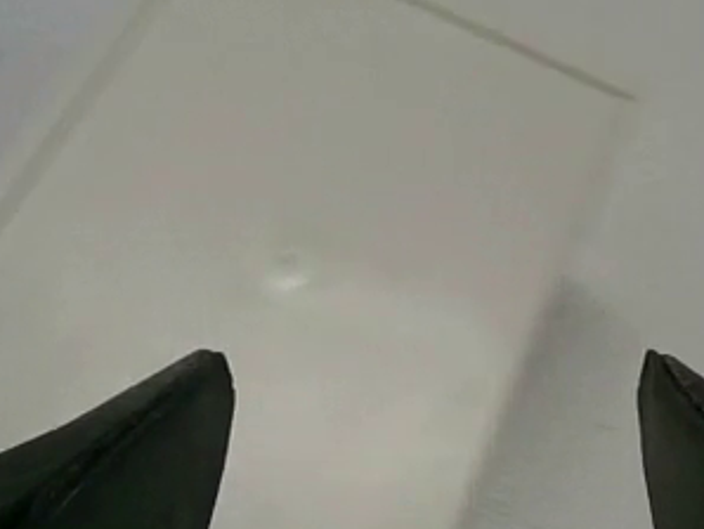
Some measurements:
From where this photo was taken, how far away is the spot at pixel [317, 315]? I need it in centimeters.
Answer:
I'd say 27.7 cm.
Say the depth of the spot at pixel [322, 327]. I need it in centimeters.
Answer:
Roughly 27.6 cm.
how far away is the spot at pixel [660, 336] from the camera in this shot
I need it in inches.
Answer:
The camera is 17.7 in from the spot at pixel [660, 336].
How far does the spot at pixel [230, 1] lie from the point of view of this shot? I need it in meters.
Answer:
0.315 m.
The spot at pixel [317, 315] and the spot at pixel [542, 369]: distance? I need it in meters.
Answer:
My estimate is 0.196 m.
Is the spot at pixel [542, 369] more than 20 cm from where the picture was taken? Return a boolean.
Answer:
True
